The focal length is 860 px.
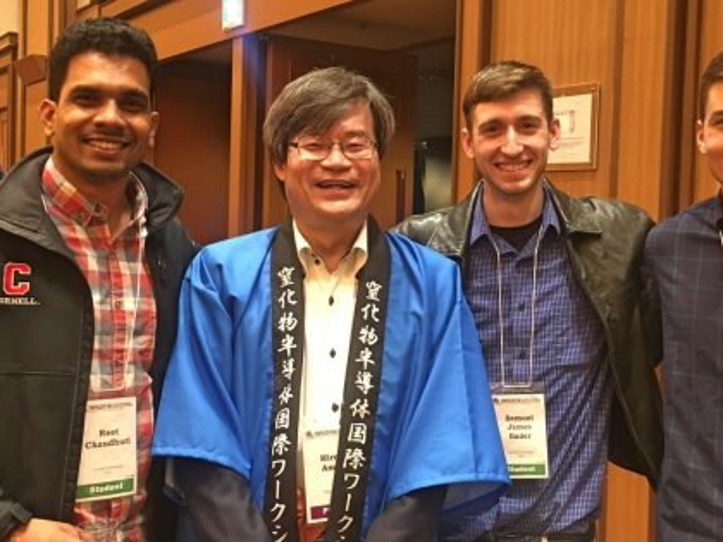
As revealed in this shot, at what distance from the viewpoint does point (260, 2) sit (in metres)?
4.81

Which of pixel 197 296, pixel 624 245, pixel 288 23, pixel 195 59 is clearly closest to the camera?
pixel 197 296

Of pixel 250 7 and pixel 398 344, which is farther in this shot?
pixel 250 7

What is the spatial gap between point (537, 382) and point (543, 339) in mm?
93

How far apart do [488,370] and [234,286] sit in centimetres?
61

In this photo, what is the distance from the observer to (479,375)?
1.65m

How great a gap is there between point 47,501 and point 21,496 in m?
0.05

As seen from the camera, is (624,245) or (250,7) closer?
(624,245)

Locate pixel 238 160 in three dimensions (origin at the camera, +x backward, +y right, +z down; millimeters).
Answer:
(-5041, -718, -644)

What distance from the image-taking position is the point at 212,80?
647 centimetres

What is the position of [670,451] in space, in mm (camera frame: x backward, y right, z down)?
(-1687, 614, 359)

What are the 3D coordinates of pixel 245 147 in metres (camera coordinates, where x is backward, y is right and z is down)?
(-5.04, -0.68, -0.72)

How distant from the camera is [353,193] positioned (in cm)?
160

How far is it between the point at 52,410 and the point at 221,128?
17.1ft

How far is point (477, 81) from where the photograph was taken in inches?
75.1

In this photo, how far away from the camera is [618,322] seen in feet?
5.98

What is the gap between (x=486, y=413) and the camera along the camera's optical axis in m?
1.63

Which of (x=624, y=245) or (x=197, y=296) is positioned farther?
(x=624, y=245)

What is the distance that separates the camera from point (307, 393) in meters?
1.54

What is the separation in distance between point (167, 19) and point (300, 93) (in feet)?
14.8

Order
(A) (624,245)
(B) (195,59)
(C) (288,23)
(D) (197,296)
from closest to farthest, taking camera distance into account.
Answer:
1. (D) (197,296)
2. (A) (624,245)
3. (C) (288,23)
4. (B) (195,59)

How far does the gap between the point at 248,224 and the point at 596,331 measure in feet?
11.6

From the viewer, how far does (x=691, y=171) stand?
2733mm
